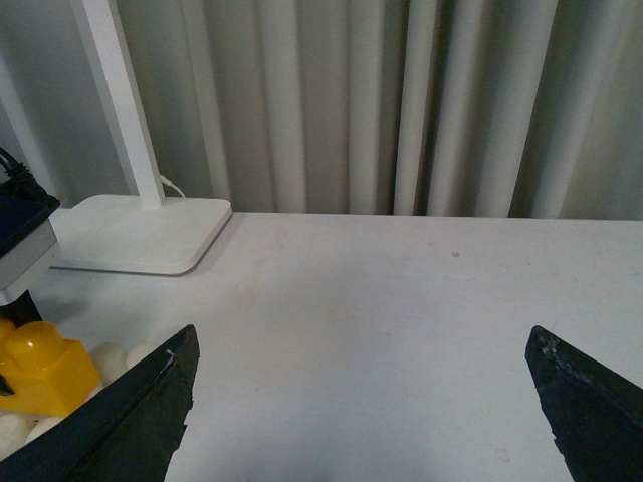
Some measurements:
(1) How much farther forward along the approach axis is the yellow block at column 50, row 372 than the fingertips, in m?
Solution: 0.081 metres
(2) quick check: the yellow block at column 50, row 372 left or right of the tool tip
Solution: left
